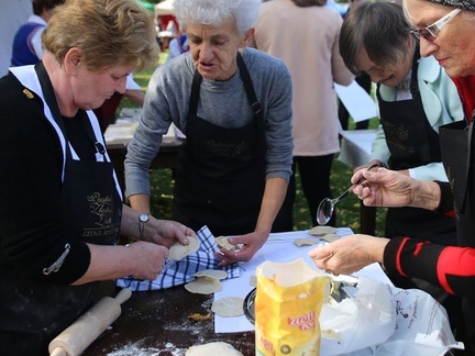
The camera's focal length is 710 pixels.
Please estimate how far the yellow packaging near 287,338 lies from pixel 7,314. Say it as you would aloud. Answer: Fifty-three centimetres.
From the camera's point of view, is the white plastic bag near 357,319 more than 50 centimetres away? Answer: Yes.
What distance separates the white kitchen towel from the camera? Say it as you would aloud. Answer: One hundred forty-one centimetres.
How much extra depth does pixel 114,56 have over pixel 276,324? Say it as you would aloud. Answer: Twenty-nine centimetres.
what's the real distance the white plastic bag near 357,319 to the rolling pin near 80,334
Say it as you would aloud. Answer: Forty-four centimetres.
